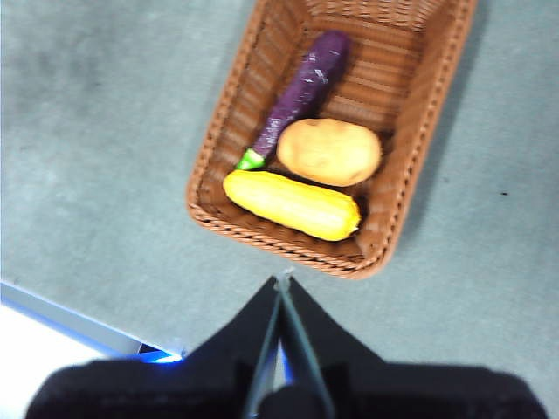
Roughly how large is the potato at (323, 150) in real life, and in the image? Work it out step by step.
True size ~ 9.3 cm
Opposite edges: (278, 139), (379, 164)
Size in pixels = sqrt((379 - 278)**2 + (164 - 139)**2) = 104 px
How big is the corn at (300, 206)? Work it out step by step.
True size ~ 13.2 cm
Opposite edges: (223, 185), (358, 223)
Size in pixels = sqrt((358 - 223)**2 + (223 - 185)**2) = 140 px
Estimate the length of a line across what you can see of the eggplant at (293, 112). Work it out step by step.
True size ~ 15.2 cm
Opposite edges: (258, 167), (344, 33)
Size in pixels = sqrt((344 - 258)**2 + (167 - 33)**2) = 159 px
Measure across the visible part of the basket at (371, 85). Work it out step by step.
True size ~ 19.2 cm
Opposite edges: (228, 78), (428, 145)
Size in pixels = sqrt((428 - 228)**2 + (145 - 78)**2) = 211 px
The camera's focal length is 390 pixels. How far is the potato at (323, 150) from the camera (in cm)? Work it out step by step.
Distance from the camera = focal length * true size / size in pixels = 390 * 9.3 / 104 = 34.9 cm
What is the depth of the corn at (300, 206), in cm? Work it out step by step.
Distance from the camera = focal length * true size / size in pixels = 390 * 13.2 / 140 = 36.8 cm
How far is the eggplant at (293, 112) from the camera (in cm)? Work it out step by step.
Distance from the camera = focal length * true size / size in pixels = 390 * 15.2 / 159 = 37.3 cm
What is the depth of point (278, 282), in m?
0.12
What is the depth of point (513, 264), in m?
0.37
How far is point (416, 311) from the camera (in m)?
0.38
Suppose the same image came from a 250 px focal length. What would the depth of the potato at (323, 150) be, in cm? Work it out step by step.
Distance from the camera = focal length * true size / size in pixels = 250 * 9.3 / 104 = 22.4 cm
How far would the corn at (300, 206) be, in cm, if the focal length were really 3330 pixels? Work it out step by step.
Distance from the camera = focal length * true size / size in pixels = 3330 * 13.2 / 140 = 314.0 cm
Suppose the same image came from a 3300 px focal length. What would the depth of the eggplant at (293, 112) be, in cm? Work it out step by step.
Distance from the camera = focal length * true size / size in pixels = 3300 * 15.2 / 159 = 315.5 cm
